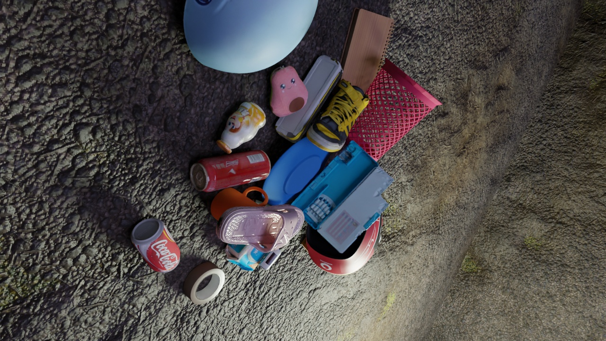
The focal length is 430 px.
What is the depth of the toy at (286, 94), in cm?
92.1
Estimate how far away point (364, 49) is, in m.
1.096
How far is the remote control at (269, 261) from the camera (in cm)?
109.2
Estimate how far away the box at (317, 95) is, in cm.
98.3
